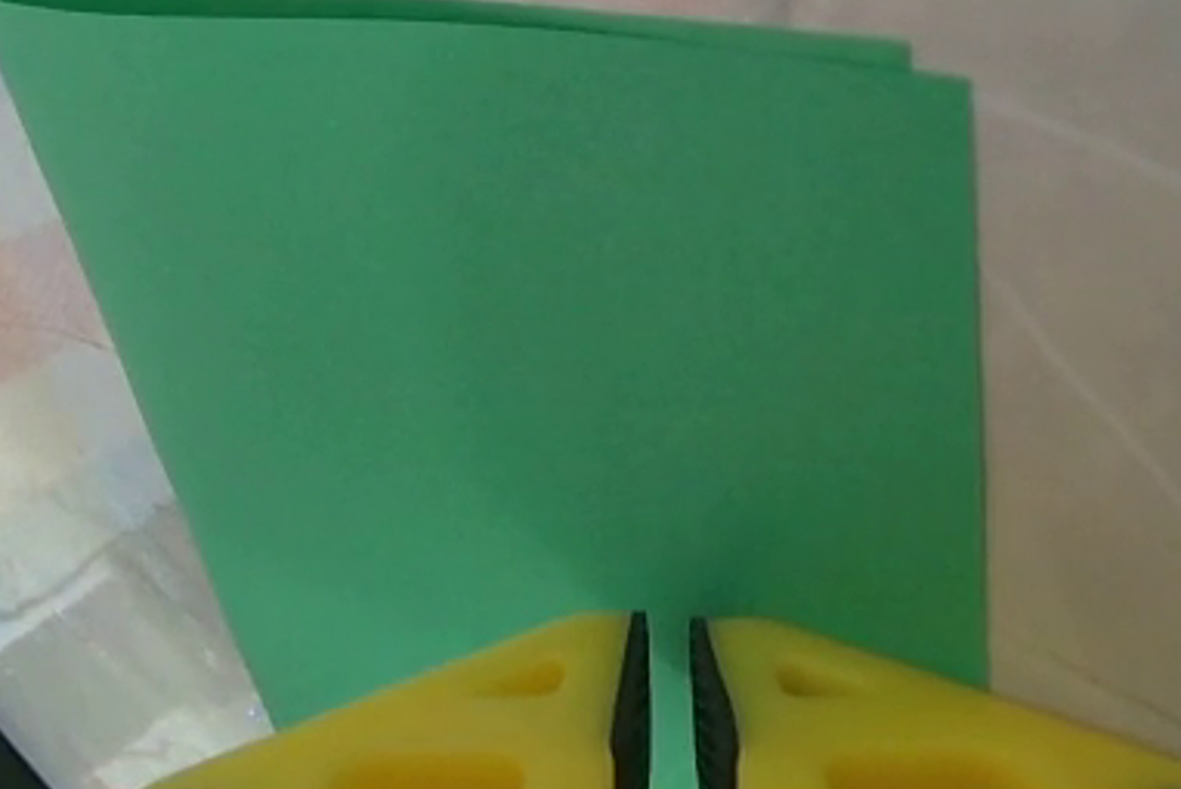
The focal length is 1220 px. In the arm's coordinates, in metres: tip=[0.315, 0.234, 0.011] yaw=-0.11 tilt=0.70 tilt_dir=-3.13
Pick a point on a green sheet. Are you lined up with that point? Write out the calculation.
Green sheet: pixel (524, 320)
Spot straight below the gripper: (691, 660)
Gap right in the picture ≈ -0.014 m
Gap up in the picture ≈ 0.028 m
Picture right, in the arm's axes = (cos(yaw), sin(yaw)) = (cos(-0.11), sin(-0.11)) = (0.994, -0.110)
Picture up, in the arm's axes = (-sin(yaw), cos(yaw)) = (0.110, 0.994)
Move = gap right × picture right + gap up × picture up = -0.014 × (0.994, -0.110) + 0.028 × (0.110, 0.994) = (-0.011, 0.029) m
Goal = tip + move = (0.315, 0.234) + (-0.011, 0.029) = (0.304, 0.263) m
Distance to move = √((-0.011)² + 0.029²) = 0.031 m
Lined up (within 0.02 m)? 0.031 ≥ 0.02, so no
